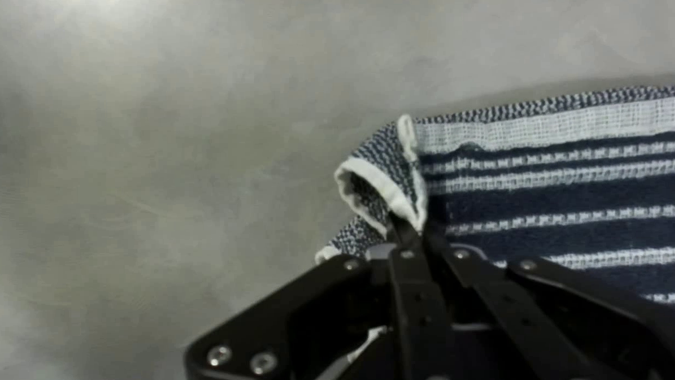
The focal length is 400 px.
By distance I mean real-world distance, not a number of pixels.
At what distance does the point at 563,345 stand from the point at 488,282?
0.028m

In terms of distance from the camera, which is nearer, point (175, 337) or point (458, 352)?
point (458, 352)

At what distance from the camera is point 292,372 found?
0.297ft

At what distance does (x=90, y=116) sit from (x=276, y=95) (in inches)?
3.68

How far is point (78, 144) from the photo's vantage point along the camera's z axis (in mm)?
202

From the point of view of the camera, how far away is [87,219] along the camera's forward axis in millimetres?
203

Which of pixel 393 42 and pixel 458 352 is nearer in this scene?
pixel 458 352

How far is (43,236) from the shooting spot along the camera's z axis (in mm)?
203

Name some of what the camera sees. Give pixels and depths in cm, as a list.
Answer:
- white hem (386, 187): 17.2 cm

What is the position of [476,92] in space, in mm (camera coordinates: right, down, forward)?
(72, -50, 206)

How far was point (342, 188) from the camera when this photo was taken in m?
0.194

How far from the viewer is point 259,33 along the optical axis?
20.2cm

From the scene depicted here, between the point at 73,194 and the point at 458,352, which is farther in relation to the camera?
the point at 73,194

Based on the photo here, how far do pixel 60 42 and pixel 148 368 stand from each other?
0.557 feet

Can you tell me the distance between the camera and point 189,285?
20.5cm

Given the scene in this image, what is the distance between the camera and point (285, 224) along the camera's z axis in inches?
8.07

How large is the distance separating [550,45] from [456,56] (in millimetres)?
49

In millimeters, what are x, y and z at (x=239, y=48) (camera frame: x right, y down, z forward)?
(-49, -71, 202)
